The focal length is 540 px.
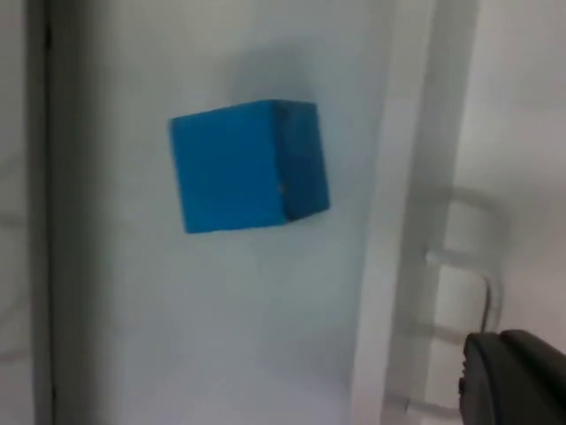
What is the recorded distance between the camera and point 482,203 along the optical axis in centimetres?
22.2

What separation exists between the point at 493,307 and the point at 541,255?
2.9 cm

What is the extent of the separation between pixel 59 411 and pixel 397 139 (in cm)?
32.1

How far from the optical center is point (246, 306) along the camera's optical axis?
0.297 m

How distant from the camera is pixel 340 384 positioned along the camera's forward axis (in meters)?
0.265

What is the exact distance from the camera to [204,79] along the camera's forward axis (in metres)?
0.299

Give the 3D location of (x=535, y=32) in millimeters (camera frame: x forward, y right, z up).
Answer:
(205, 93, 71)

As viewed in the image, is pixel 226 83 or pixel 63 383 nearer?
pixel 226 83

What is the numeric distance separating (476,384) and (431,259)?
0.395 feet

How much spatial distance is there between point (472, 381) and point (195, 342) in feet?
0.759

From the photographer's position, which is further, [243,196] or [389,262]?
[243,196]

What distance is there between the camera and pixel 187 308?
319 millimetres

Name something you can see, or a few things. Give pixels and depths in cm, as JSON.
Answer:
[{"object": "handle", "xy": [494, 297], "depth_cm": 22.4}, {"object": "blue block", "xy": [248, 163], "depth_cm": 22.2}]

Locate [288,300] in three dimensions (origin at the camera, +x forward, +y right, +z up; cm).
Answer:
(27.9, 0.1, -4.0)

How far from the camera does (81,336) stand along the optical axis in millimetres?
358

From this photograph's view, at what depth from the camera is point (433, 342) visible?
0.787ft

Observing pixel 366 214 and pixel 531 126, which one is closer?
pixel 531 126

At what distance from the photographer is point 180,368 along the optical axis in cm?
32.8
